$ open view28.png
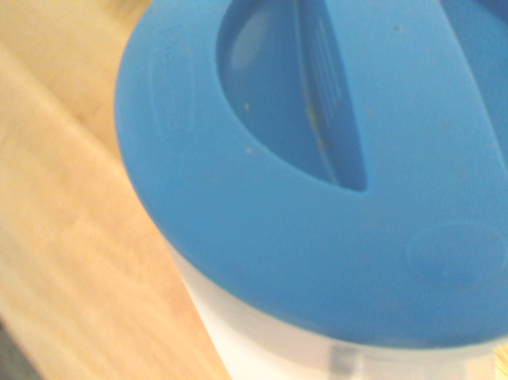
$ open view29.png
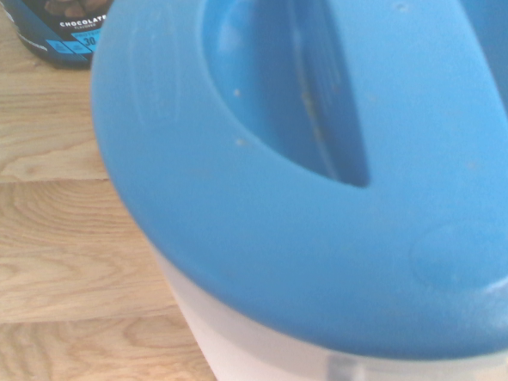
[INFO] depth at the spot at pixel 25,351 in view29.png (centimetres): 28.6
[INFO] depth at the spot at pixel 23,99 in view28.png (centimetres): 39.0
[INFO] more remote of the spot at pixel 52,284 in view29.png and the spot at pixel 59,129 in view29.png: spot at pixel 59,129 in view29.png
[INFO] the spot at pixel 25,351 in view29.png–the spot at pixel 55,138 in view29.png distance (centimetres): 13.8
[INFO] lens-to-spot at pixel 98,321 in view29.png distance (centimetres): 29.3
